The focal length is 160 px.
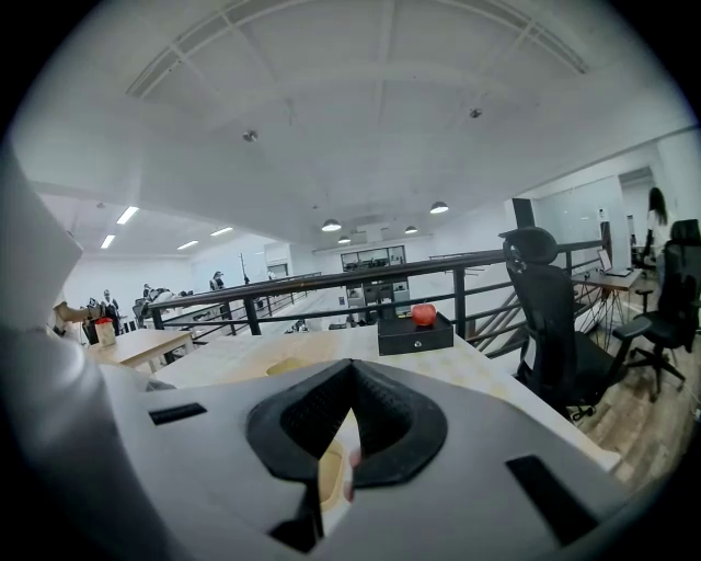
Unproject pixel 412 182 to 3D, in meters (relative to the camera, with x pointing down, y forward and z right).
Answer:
(-2.729, 4.161, 1.676)

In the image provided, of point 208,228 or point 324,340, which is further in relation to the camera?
point 208,228

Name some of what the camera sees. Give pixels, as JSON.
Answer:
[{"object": "container", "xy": [322, 472]}]

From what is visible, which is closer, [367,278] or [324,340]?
[324,340]

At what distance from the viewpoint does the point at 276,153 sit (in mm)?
2606

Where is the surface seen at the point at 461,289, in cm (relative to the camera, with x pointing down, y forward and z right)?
(7.1, 95.4, 69.8)

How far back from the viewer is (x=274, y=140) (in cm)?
230.3

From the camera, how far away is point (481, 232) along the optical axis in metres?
4.060

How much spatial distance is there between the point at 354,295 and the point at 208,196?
6.761 meters

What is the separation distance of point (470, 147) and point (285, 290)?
15.198ft

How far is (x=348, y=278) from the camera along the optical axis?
0.960 meters

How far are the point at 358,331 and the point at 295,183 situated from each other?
4149mm

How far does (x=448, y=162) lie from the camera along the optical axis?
130.56 inches

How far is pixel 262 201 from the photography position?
3.377 metres

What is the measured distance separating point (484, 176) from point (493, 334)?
4.409 metres

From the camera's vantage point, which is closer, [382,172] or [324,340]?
[324,340]

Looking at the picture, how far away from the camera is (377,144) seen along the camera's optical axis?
111.96 inches

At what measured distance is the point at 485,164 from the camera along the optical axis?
2.885 metres
